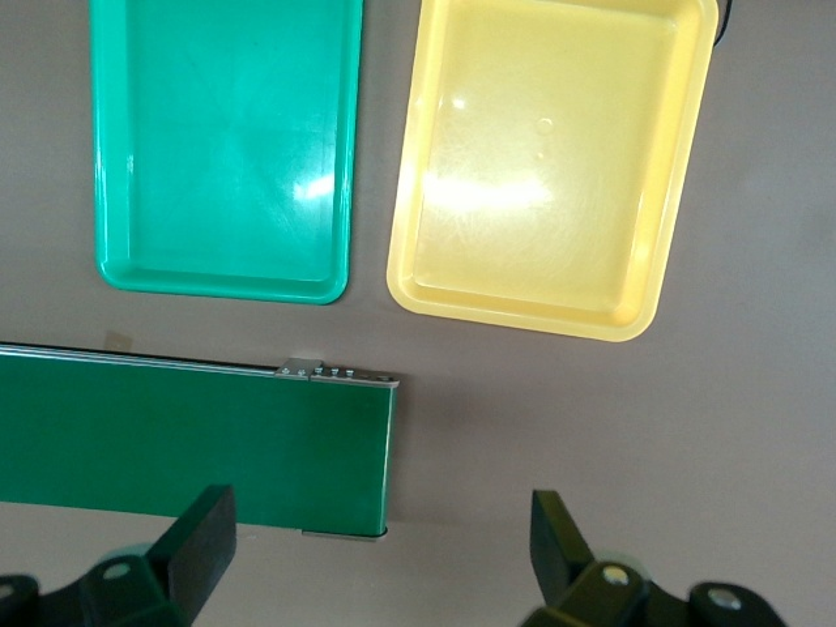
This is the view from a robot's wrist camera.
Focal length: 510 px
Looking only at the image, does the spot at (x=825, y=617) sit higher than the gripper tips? no
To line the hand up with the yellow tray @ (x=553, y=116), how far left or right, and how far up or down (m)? right 0.142 and up 0.214
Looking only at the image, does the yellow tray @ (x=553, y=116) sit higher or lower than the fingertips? higher
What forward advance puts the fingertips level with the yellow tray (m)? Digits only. 0.352
